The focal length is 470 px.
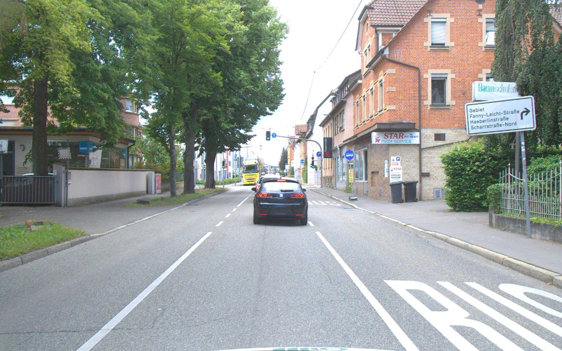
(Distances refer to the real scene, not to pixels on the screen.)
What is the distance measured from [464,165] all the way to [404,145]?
7236 millimetres

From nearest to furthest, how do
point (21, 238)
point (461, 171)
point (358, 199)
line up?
point (21, 238), point (461, 171), point (358, 199)

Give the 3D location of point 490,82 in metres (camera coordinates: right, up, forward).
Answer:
(5.62, 2.35, 12.96)

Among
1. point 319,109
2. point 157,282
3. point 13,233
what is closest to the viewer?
point 157,282

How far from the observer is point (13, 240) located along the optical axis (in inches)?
377

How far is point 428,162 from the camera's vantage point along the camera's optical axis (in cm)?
2538

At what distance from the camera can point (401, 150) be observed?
25.3m

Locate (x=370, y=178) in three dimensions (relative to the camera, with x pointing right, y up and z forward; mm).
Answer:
(5433, -362, 30322)

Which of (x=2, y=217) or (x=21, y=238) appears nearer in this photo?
(x=21, y=238)

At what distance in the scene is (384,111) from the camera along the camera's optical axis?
26557 millimetres

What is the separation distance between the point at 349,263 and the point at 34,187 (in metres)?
18.3

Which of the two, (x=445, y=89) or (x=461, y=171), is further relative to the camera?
(x=445, y=89)

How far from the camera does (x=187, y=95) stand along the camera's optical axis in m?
27.3

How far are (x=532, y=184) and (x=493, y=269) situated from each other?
6332mm

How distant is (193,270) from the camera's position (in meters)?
7.57

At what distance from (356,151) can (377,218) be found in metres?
17.6

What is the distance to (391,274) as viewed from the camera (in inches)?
293

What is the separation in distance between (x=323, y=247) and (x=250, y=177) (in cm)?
6087

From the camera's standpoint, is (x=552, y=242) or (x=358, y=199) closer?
(x=552, y=242)

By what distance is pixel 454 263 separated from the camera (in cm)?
881

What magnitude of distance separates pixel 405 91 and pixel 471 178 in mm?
8493

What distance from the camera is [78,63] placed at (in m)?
19.6

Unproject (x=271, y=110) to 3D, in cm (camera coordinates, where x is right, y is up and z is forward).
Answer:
(-134, 581, 4597)
